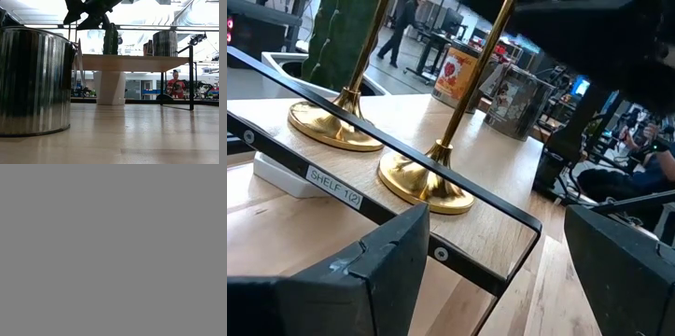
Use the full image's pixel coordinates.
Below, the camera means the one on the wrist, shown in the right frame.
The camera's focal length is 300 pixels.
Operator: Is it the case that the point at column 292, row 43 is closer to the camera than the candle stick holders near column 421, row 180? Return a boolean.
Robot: false
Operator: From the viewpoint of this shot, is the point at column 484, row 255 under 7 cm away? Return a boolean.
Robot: false
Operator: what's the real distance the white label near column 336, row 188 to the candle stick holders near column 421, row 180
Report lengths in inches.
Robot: approx 1.9 in
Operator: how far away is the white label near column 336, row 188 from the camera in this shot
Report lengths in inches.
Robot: 6.7 in from the camera.
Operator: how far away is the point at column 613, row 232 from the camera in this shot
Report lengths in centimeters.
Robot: It's roughly 7.8 cm from the lens.
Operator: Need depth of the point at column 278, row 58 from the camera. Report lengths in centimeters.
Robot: Around 34.9 cm.
